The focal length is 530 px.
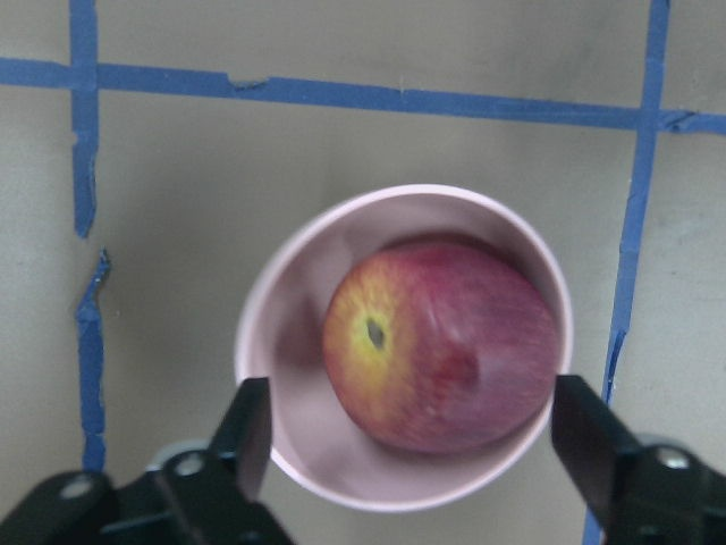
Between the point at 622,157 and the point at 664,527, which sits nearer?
the point at 664,527

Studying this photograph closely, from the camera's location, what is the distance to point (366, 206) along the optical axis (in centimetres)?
19.4

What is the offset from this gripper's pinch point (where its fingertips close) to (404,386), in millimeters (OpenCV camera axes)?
(-1, -1, 13)

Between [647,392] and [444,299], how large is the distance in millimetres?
158

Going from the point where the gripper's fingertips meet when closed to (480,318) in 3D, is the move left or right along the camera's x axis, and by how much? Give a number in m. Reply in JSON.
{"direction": "right", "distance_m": 0.024}

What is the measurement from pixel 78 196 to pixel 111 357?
67 mm

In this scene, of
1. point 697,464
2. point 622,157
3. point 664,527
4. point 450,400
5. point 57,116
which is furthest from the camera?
point 622,157

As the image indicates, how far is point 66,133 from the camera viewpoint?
0.207 meters

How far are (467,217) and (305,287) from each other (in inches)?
2.65

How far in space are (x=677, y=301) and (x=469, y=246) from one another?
12.9 cm

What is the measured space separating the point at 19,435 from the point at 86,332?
0.174 ft

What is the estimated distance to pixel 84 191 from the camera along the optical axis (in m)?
0.211

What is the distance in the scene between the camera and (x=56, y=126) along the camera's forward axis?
0.675ft

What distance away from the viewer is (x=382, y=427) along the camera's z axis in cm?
18.0

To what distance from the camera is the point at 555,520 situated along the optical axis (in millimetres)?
271

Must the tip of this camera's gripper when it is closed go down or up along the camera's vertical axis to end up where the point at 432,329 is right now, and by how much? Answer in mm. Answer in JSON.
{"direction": "up", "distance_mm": 20}

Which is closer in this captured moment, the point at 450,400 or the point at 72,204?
the point at 450,400

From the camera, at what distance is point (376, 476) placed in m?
0.200

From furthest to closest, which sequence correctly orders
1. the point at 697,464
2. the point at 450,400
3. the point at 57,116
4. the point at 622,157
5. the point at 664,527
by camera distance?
the point at 622,157 → the point at 57,116 → the point at 450,400 → the point at 697,464 → the point at 664,527

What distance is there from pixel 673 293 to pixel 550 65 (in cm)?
12.6

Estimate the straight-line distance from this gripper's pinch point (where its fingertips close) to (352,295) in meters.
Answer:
0.044

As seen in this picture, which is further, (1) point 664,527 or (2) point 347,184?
(2) point 347,184

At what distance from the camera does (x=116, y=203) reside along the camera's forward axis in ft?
0.701

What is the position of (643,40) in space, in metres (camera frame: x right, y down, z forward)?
(0.122, -0.103, 0.237)

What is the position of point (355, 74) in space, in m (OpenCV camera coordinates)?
(-0.007, -0.081, 0.220)

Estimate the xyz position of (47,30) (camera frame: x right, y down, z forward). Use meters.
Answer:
(-0.123, -0.091, 0.200)

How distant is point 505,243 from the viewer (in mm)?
201
